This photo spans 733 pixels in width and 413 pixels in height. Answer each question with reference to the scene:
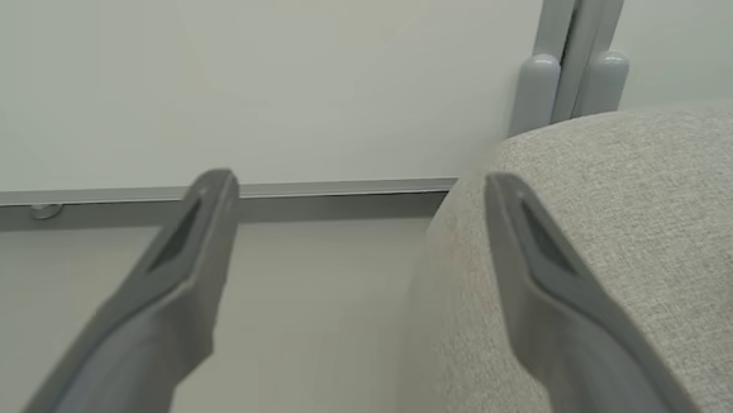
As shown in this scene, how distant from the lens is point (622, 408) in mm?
70

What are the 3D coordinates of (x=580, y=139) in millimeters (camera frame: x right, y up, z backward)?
(114, 36, -336)

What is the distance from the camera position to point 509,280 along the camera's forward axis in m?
0.094

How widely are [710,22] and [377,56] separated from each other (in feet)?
1.043

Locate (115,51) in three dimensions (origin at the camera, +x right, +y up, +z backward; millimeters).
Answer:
(-232, 142, -555)

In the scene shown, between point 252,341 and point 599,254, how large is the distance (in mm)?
429

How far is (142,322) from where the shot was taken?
0.257 ft

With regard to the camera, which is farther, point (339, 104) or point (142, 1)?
point (339, 104)

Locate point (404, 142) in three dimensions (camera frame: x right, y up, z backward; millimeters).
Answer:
(40, 67, -656)

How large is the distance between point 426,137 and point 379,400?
26.1cm

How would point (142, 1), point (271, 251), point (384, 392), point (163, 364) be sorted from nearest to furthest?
1. point (163, 364)
2. point (142, 1)
3. point (384, 392)
4. point (271, 251)

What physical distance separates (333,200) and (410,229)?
104 mm

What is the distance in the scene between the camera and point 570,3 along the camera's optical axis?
1.849ft

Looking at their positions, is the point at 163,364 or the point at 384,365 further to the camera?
the point at 384,365

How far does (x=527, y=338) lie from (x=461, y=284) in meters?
0.235

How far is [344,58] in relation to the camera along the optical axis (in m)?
0.581

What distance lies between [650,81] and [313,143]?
13.68 inches

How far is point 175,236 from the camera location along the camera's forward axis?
93 mm

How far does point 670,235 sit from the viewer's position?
270mm

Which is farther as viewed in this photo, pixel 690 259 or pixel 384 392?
pixel 384 392

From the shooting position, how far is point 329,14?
550mm

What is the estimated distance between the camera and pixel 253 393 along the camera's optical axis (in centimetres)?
59.2

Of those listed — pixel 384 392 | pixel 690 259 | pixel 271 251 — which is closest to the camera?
pixel 690 259
